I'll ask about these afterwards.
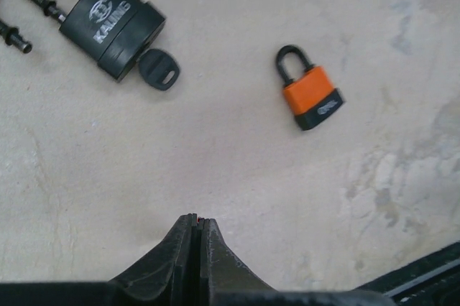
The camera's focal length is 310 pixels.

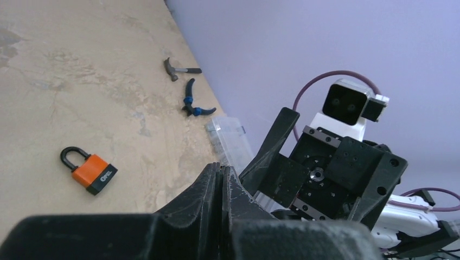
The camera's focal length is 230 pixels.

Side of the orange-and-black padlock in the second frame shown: left.
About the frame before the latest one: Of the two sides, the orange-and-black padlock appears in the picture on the right.
